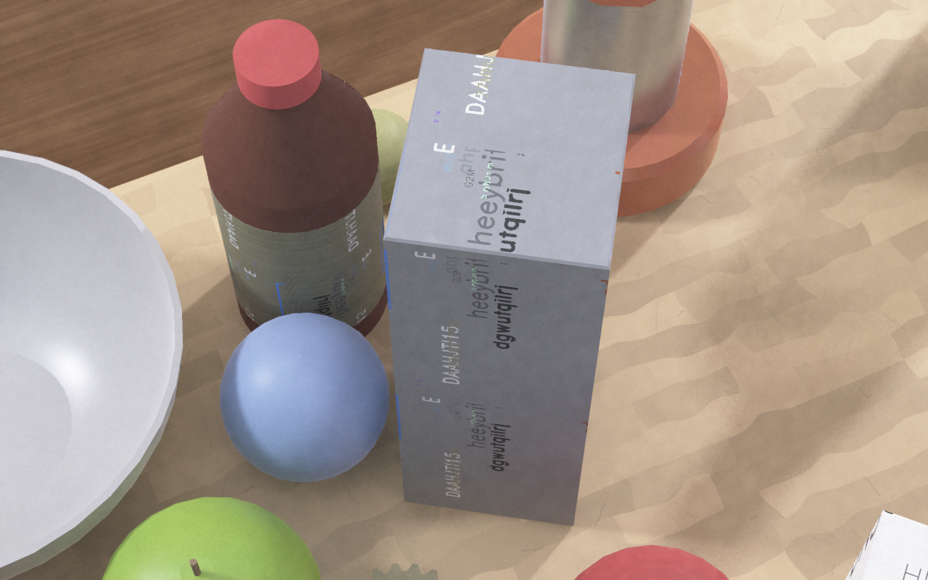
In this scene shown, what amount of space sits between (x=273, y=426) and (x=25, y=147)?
65.5cm

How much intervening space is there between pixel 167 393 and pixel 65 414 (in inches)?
3.61

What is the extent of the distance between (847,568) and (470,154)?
0.253m

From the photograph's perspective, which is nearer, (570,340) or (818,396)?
(570,340)

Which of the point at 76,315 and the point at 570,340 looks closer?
the point at 570,340

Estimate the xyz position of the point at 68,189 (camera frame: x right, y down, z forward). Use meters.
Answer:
(-0.160, -0.041, 0.663)

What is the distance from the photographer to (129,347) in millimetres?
671

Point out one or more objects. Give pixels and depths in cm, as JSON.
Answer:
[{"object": "bottle", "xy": [296, 183], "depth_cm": 59.5}]

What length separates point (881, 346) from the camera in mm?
698

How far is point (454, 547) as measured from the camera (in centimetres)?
65.1

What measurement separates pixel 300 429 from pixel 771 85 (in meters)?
0.296

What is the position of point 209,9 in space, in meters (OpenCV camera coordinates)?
(-0.181, -0.199, 1.168)

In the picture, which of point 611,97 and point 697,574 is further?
point 697,574

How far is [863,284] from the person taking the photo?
2.341 ft

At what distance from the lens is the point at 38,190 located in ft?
2.200

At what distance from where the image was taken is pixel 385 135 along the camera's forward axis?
703 millimetres

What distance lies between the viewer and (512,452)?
60.6 cm

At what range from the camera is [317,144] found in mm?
591
